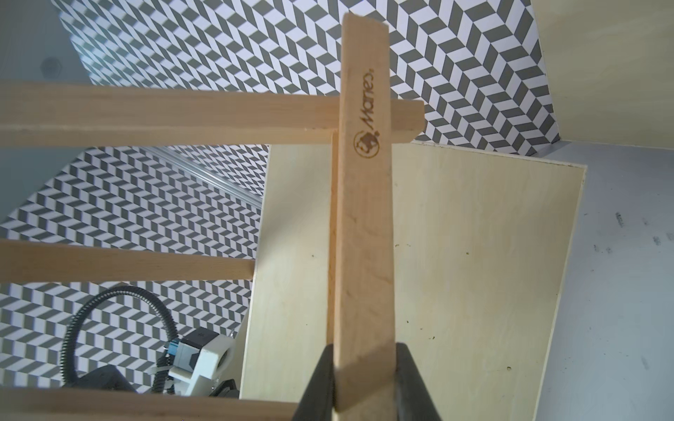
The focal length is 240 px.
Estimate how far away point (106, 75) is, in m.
0.60
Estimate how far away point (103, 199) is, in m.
0.70
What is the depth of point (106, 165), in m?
0.73
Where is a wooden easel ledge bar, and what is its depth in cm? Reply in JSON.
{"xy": [71, 123], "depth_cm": 8.5}
